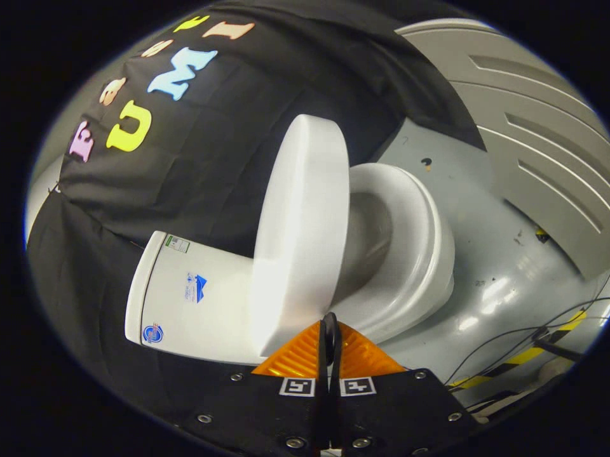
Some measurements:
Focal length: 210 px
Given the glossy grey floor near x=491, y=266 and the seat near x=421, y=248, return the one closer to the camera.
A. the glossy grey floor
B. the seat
B
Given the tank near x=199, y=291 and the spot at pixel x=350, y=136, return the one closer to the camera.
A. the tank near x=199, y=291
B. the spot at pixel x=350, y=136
A
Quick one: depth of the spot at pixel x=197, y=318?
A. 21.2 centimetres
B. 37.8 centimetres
B
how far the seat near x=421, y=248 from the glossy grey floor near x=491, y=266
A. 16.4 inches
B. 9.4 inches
A
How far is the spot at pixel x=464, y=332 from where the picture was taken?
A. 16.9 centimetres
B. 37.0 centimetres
B
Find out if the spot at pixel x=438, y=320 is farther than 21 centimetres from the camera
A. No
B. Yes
B
